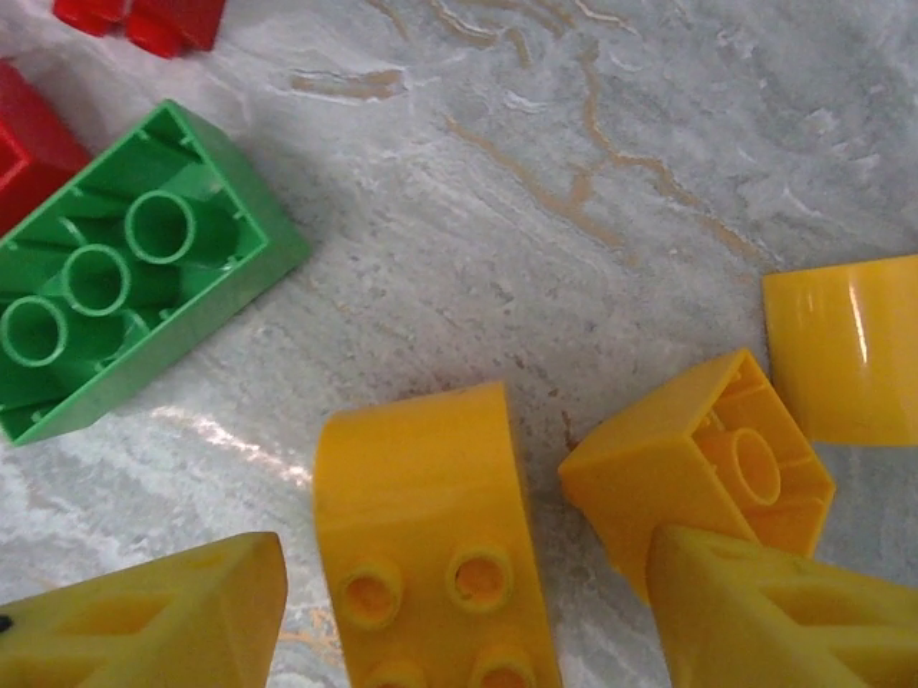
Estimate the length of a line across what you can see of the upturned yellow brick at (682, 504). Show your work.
Physical span ≈ 4.2 cm
Edges: (607, 552), (800, 430)
Apparent span = √((800 - 607)² + (552 - 430)²) = 228 px
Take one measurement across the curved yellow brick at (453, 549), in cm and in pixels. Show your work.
Physical span ≈ 3.0 cm
Edges: (325, 574), (531, 534)
Apparent span = √((531 - 325)² + (574 - 534)²) = 210 px
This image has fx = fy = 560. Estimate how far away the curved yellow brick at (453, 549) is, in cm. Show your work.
Depth = focal length × physical span / apparent span = 560 × 3.0 / 210 = 8.0 cm
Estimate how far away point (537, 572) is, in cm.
7.9
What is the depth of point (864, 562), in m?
0.112
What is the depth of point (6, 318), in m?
0.103
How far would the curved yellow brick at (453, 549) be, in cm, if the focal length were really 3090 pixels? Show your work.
Depth = focal length × physical span / apparent span = 3090 × 3.0 / 210 = 44.1 cm
